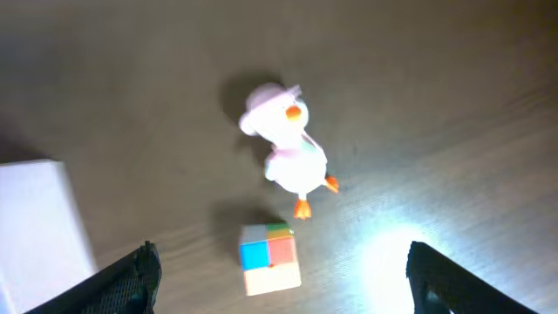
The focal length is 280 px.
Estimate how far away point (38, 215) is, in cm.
24.7
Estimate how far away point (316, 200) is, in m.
0.317
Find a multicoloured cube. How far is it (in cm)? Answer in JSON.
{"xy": [268, 249], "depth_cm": 26.3}
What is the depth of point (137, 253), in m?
0.084
